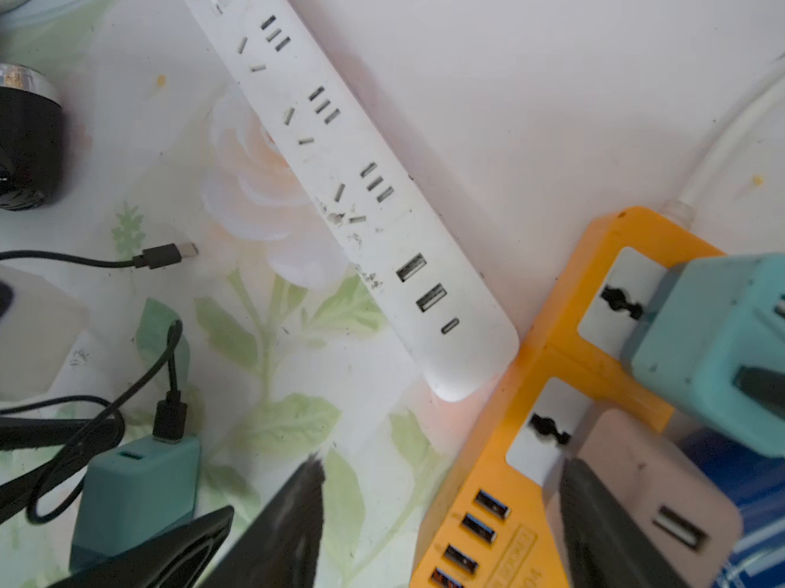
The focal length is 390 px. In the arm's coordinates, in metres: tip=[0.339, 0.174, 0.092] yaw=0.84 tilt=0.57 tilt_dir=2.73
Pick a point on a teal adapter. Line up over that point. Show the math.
Teal adapter: at (735, 313)
Going straight down, the gripper lands at: (481, 389)
Offset right in the image ≈ 0.069 m
Offset up in the image ≈ 0.037 m
Image right, in the arm's axes = (cos(yaw), sin(yaw)) = (cos(0.84), sin(0.84)) = (0.667, 0.745)
Image up, in the arm's axes = (-sin(yaw), cos(yaw)) = (-0.745, 0.667)
Move = offset right × image right + offset up × image up = 0.069 × (0.667, 0.745) + 0.037 × (-0.745, 0.667) = (0.018, 0.076) m
Target = tip + move = (0.339, 0.174) + (0.018, 0.076) = (0.357, 0.250) m
Length of the move = √(0.018² + 0.076²) = 0.078 m
Lined up before moving (within 0.02 m)? 0.078 ≥ 0.02, so no
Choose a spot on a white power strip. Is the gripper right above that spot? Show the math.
White power strip: at (434, 298)
Going straight down, the gripper lands at: (481, 389)
Offset right in the image ≈ -0.016 m
Offset up in the image ≈ 0.038 m
Image right, in the arm's axes = (cos(yaw), sin(yaw)) = (cos(0.84), sin(0.84)) = (0.667, 0.745)
Image up, in the arm's axes = (-sin(yaw), cos(yaw)) = (-0.745, 0.667)
Move = offset right × image right + offset up × image up = -0.016 × (0.667, 0.745) + 0.038 × (-0.745, 0.667) = (-0.039, 0.013) m
Target = tip + move = (0.339, 0.174) + (-0.039, 0.013) = (0.300, 0.187) m
Length of the move = √((-0.039)² + 0.013²) = 0.041 m
Lined up (within 0.02 m)? 0.041 ≥ 0.02, so no
